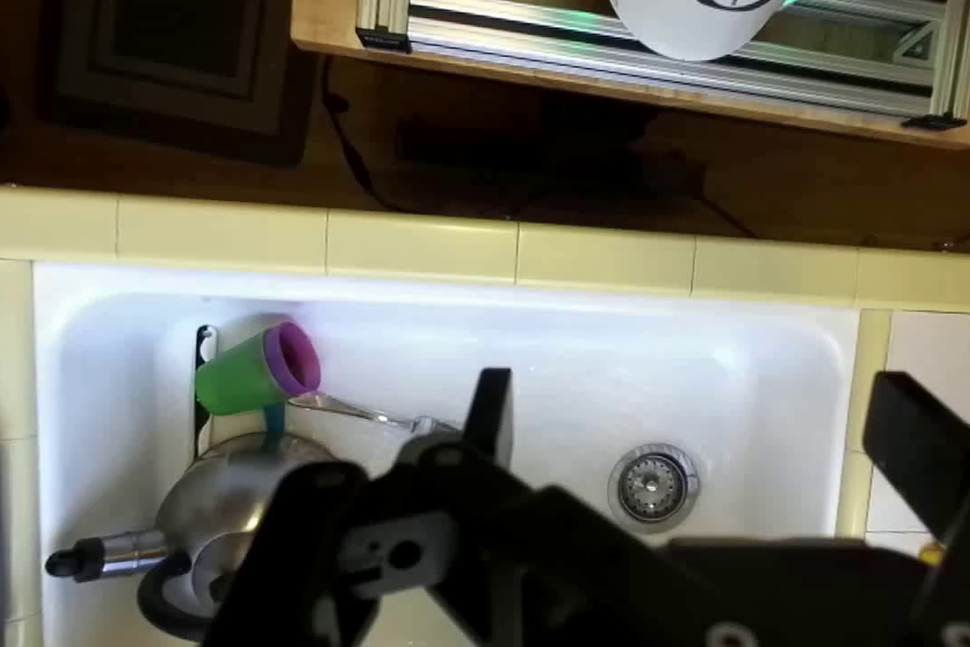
Input: How wide is the green cup @ (236, 375), so I know how far to open the claw? I need it in centimetres. Roughly is fine. Reply in plain English.
Output: Around 7 centimeters across.
Input: Can you estimate how far the green cup @ (236, 375) is from the white sink @ (765, 394)? I need it in centimetres. Roughly is fine. Reply in plain English.
Output: My estimate is 57 centimeters.
Input: Find the distance between the white sink @ (765, 394) and the camera. I need it in centimetres. Roughly is fine. Reply in plain English.
Output: 77 centimeters or so.
Input: Estimate how far from the lens the green cup @ (236, 375) is. I need it in centimetres. Roughly is fine. Reply in plain English.
Output: 66 centimeters, roughly.
